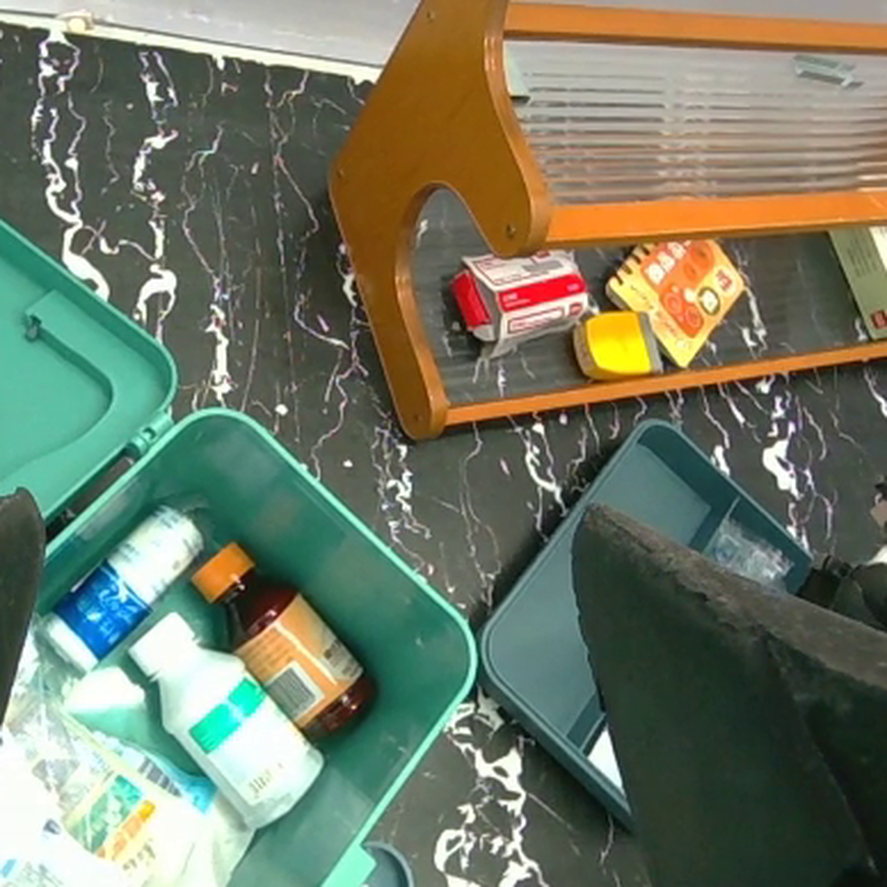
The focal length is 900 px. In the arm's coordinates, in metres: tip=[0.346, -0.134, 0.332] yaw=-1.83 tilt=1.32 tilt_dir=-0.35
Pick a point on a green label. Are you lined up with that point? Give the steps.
Green label: pixel (220, 723)
Spot straight below the gripper: (87, 709)
Offset right in the picture: about 0.054 m
Offset up in the picture: about -0.006 m
Picture right, in the arm's axes = (cos(yaw), sin(yaw)) = (cos(-1.83), sin(-1.83)) = (-0.256, -0.967)
Picture up, in the arm's axes = (-sin(yaw), cos(yaw)) = (0.967, -0.256)
Move = offset right * picture right + offset up * picture up = 0.054 * (-0.256, -0.967) + (-0.006) * (0.967, -0.256) = (-0.020, -0.051) m
New position = tip + move = (0.346, -0.134) + (-0.020, -0.051) = (0.326, -0.185) m
Distance to move = sqrt((-0.020)^2 + (-0.051)^2) = 0.055 m
Lined up (within 0.02 m)? 0.055 >= 0.02, so no
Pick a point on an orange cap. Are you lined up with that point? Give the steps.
Orange cap: pixel (229, 563)
Spot straight below the gripper: (87, 709)
Offset right in the picture: about 0.057 m
Offset up in the picture: about 0.067 m
Picture right, in the arm's axes = (cos(yaw), sin(yaw)) = (cos(-1.83), sin(-1.83)) = (-0.256, -0.967)
Picture up, in the arm's axes = (-sin(yaw), cos(yaw)) = (0.967, -0.256)
Move = offset right * picture right + offset up * picture up = 0.057 * (-0.256, -0.967) + 0.067 * (0.967, -0.256) = (0.050, -0.072) m
New position = tip + move = (0.346, -0.134) + (0.050, -0.072) = (0.396, -0.206) m
Distance to move = sqrt(0.050^2 + (-0.072)^2) = 0.088 m
Lined up (within 0.02 m)? 0.088 >= 0.02, so no
